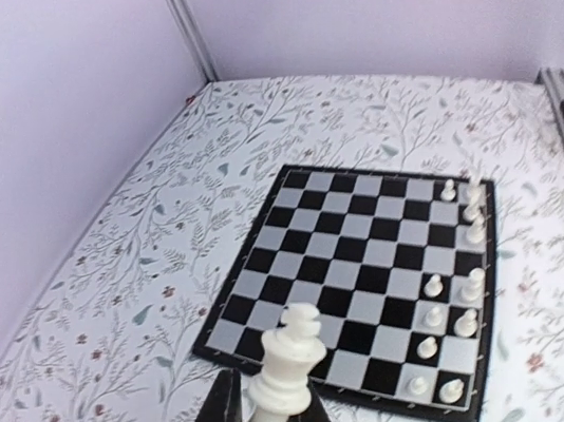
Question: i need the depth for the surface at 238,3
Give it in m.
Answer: approx. 0.657 m

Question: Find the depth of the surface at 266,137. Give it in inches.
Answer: approx. 22.8 in

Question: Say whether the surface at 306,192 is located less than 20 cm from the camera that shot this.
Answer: no

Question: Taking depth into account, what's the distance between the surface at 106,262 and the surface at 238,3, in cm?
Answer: approx. 56.2 cm

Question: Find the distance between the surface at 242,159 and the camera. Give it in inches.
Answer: approx. 22.0 in

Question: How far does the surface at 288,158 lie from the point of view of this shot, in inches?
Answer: approx. 20.8 in

